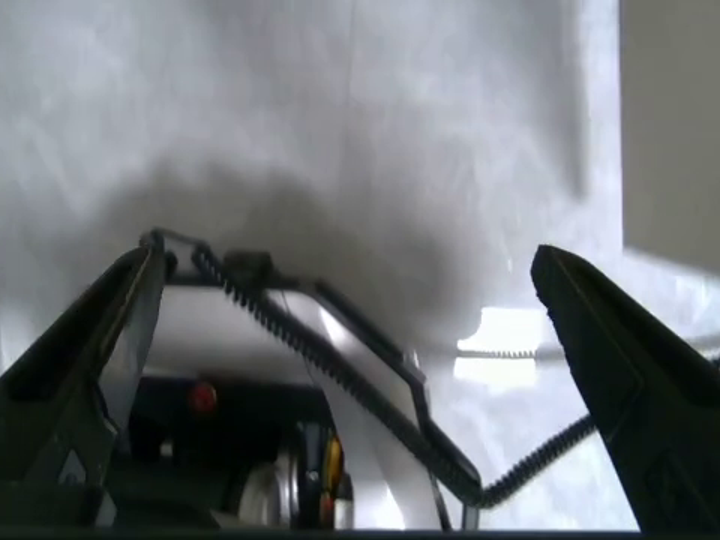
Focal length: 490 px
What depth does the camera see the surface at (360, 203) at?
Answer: ~26.4 in
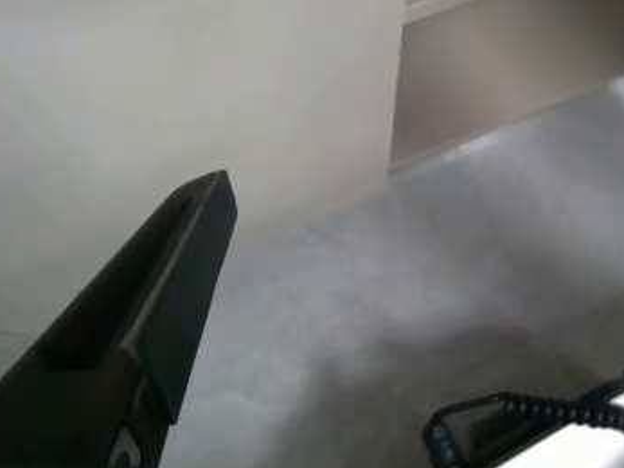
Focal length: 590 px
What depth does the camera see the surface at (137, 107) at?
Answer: ~14.8 in
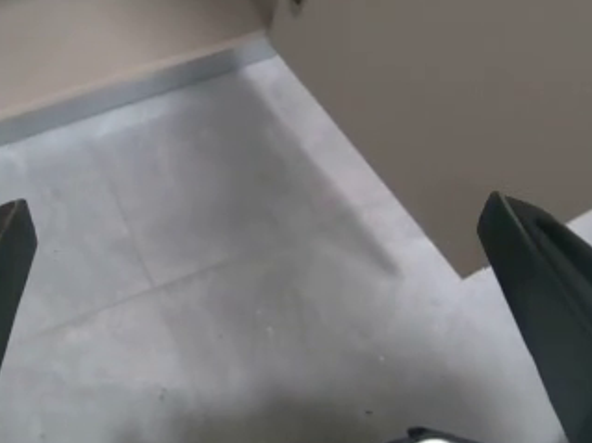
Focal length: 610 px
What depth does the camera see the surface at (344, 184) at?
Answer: ~33.7 in
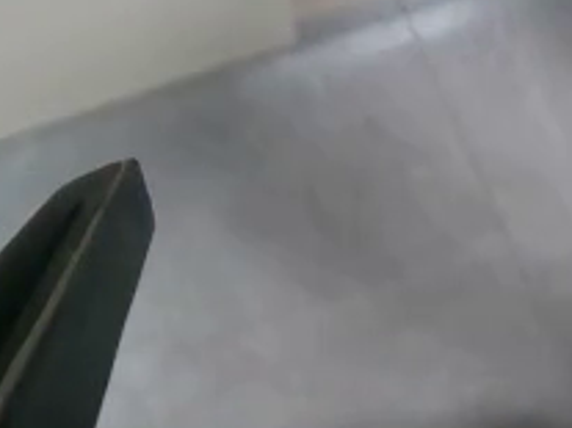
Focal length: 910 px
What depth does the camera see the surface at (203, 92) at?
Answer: ~30.2 in
